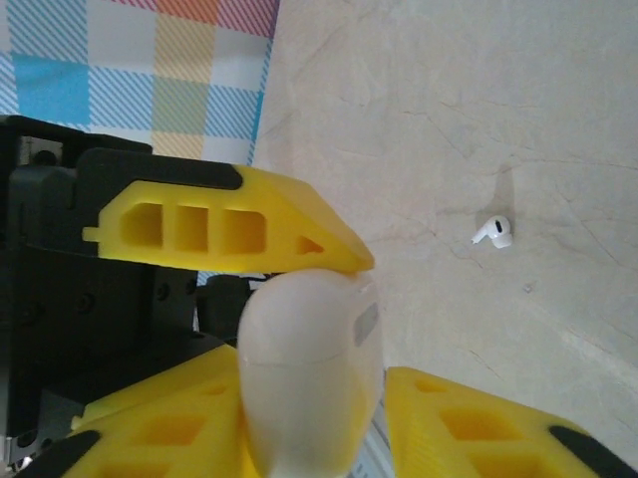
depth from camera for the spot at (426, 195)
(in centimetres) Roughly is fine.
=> 33 cm.
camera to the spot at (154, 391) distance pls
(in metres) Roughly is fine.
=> 0.11 m.
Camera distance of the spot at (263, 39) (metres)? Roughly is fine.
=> 0.64 m.
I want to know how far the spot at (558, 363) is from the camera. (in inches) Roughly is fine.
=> 10 in.
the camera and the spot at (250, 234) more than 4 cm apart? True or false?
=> True.
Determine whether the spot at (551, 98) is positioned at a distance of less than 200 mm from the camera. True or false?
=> False.
